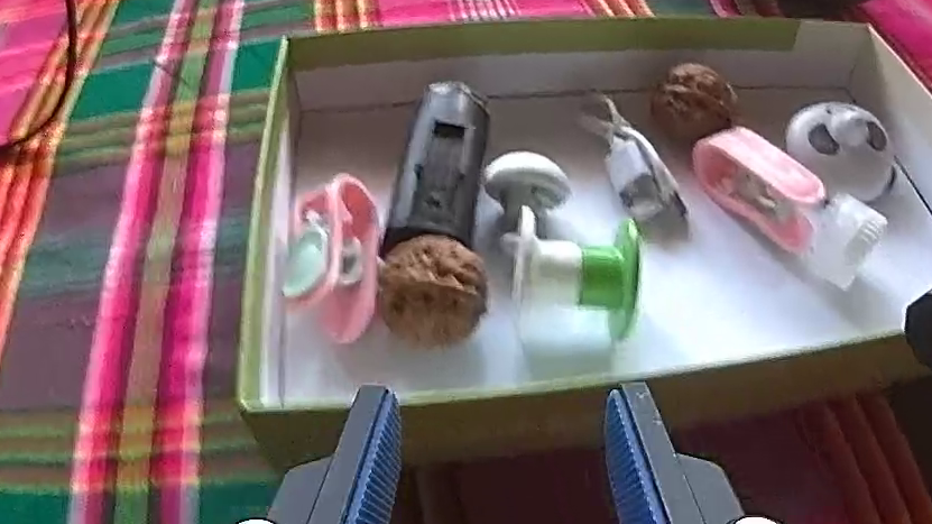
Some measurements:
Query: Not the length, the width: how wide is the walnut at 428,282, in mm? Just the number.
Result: 28
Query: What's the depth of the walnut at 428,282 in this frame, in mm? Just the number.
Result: 174
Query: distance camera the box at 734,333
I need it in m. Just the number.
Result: 0.195
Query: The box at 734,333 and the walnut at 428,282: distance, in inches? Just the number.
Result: 3.6
